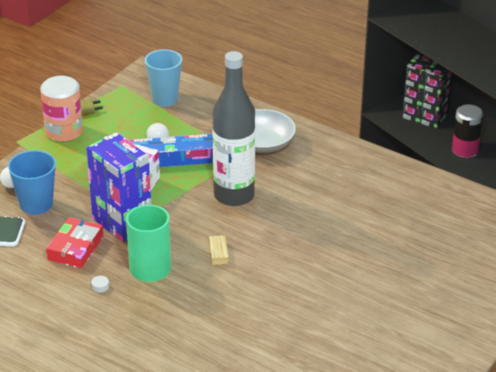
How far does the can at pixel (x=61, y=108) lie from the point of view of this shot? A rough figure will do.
It's 2.6 meters away.
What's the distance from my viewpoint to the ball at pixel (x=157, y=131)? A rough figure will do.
Roughly 2.6 meters.
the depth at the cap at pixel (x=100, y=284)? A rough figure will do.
Maybe 2.3 meters.
